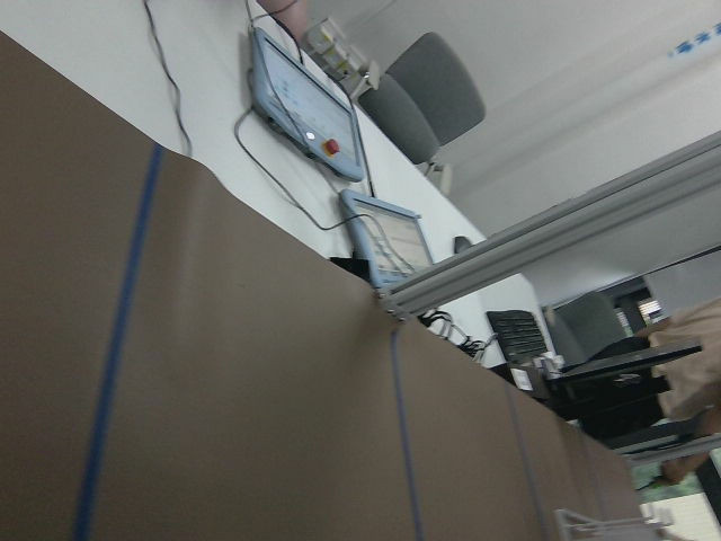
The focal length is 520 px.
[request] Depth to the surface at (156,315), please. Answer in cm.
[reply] 41.9cm
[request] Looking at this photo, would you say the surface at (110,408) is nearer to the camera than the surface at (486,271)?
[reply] yes
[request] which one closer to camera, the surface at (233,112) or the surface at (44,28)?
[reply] the surface at (44,28)
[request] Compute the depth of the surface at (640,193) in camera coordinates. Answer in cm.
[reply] 53.7cm
